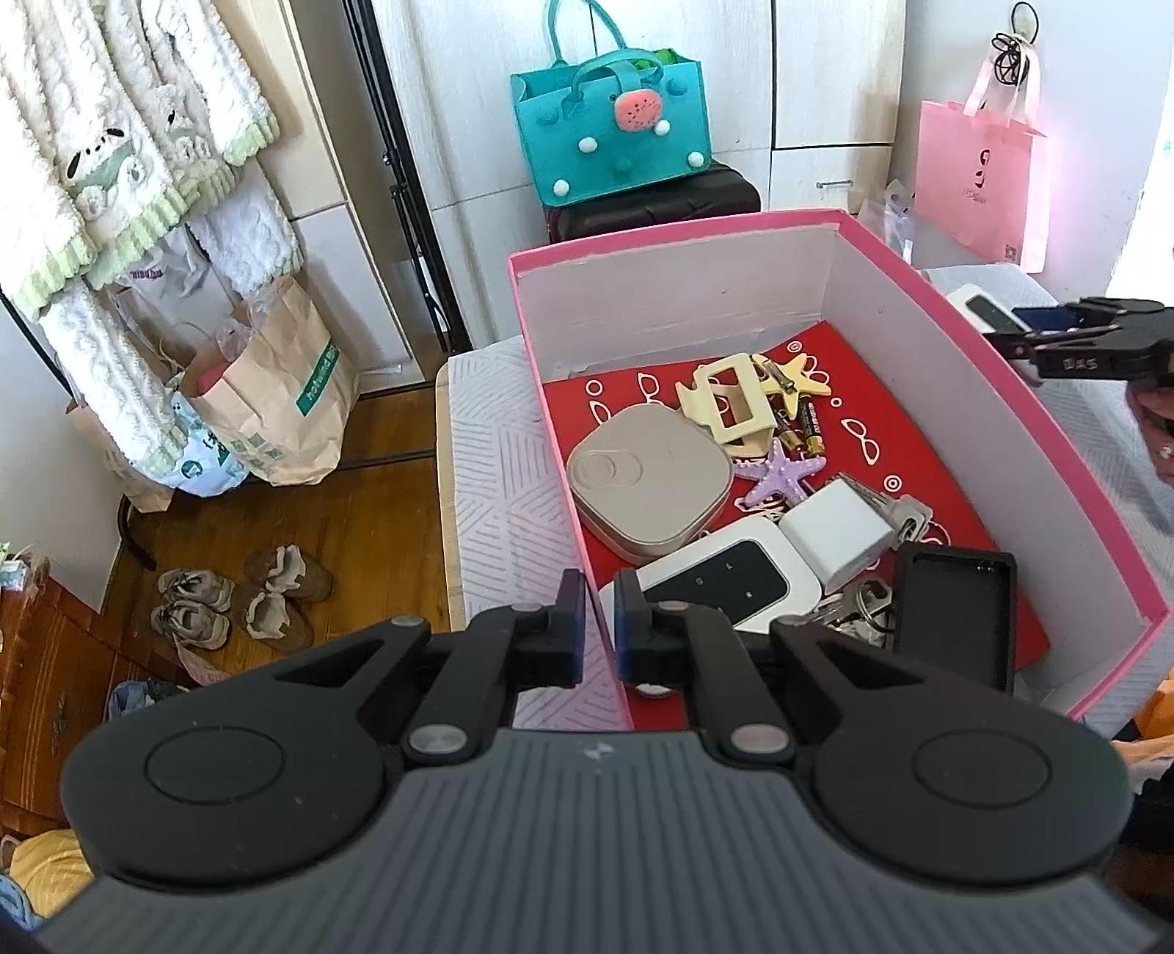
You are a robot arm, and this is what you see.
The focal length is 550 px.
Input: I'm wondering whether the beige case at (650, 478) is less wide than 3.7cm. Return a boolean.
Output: false
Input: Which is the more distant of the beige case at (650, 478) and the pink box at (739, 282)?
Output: the pink box
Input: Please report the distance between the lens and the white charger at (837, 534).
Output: around 23cm
